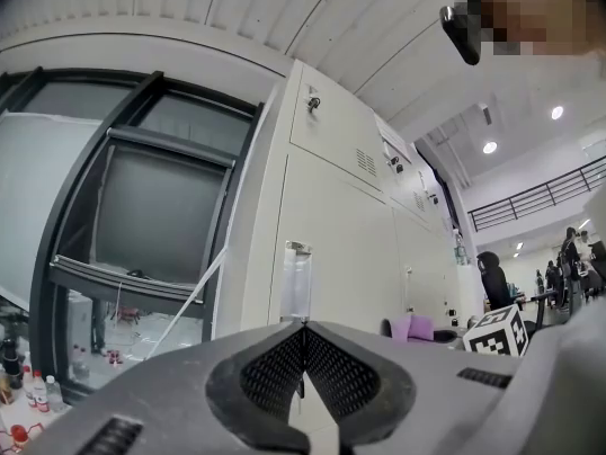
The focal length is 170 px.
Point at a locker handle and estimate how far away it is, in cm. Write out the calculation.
Pixel: (295, 282)
Edges: (282, 280), (311, 282)
Apparent size = sqrt((311 - 282)**2 + (282 - 280)**2) = 29 px
Actual size ~ 3.9 cm
Distance from the camera = focal length * actual size / apparent size = 170 * 3.9 / 29 = 22.9 cm
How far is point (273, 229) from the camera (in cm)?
21.8
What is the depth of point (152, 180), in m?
0.779
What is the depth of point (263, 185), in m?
0.228
